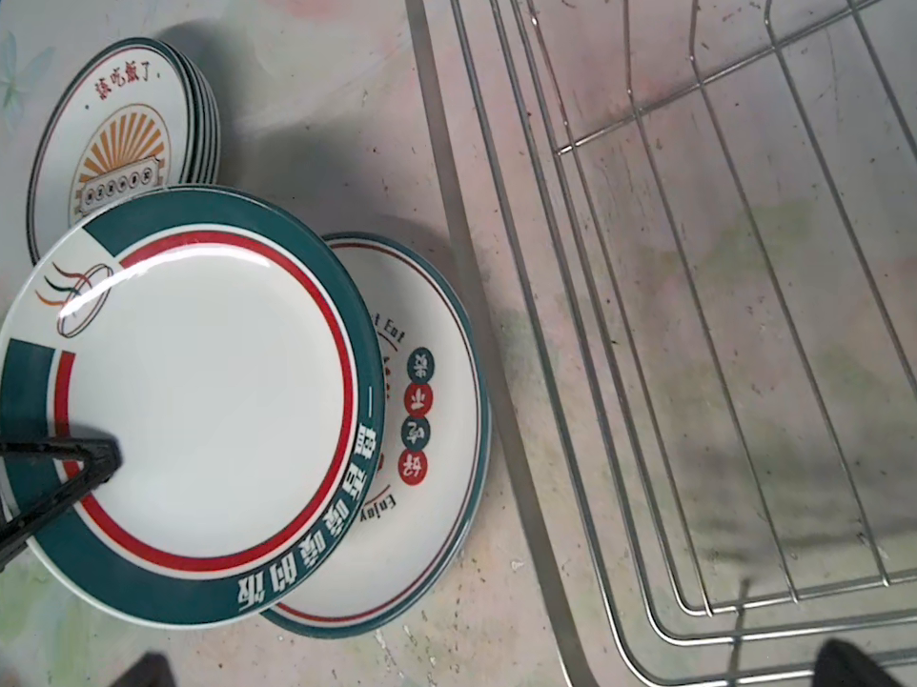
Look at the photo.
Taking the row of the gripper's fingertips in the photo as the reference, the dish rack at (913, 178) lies above it.
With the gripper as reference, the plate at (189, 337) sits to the left.
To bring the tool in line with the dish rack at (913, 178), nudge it right.
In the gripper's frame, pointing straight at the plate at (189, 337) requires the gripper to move down.
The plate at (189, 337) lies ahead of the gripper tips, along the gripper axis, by 22.0 cm.
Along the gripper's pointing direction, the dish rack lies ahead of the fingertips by 19.2 cm.
